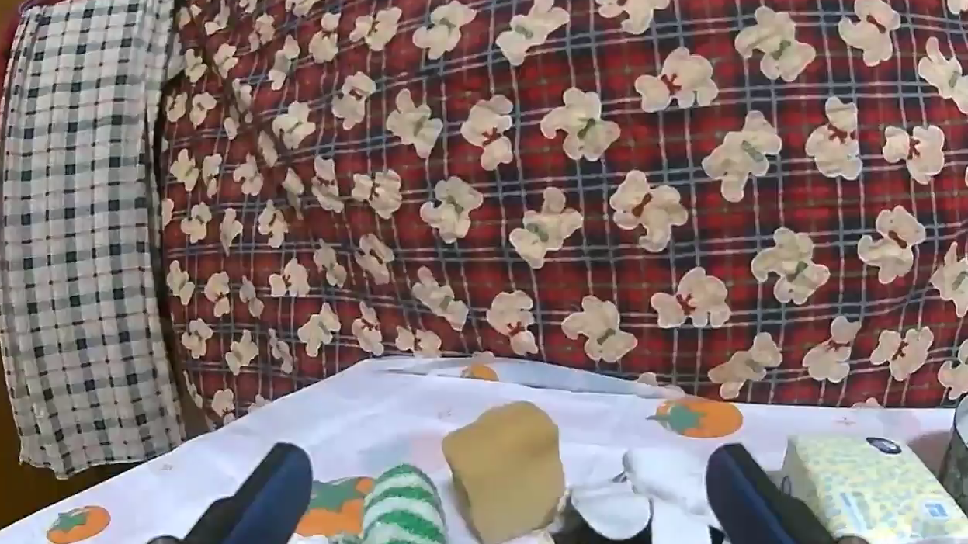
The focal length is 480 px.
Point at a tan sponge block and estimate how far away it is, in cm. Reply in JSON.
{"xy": [505, 466], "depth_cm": 24.4}
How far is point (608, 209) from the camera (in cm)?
43.7
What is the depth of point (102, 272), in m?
0.648
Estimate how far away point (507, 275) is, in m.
0.503
